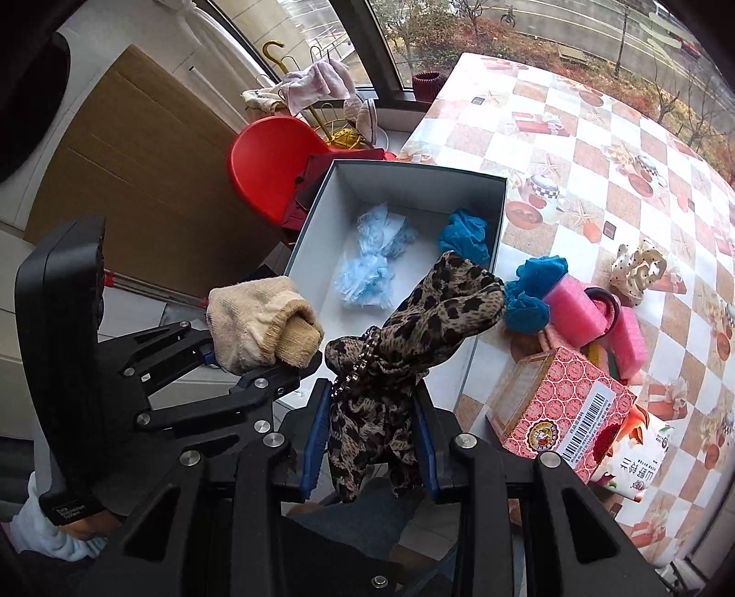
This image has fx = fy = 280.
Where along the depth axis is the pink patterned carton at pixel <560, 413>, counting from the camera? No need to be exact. 6 in.
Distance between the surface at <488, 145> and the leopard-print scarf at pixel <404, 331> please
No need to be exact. 16 in.
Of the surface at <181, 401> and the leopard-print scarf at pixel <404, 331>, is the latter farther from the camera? No.
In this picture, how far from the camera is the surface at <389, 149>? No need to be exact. 42 in.
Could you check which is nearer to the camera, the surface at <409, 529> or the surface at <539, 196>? The surface at <539, 196>.
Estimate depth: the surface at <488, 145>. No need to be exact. 14 in.
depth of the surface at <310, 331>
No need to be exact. 6 in.
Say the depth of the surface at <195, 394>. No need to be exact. 35 in.
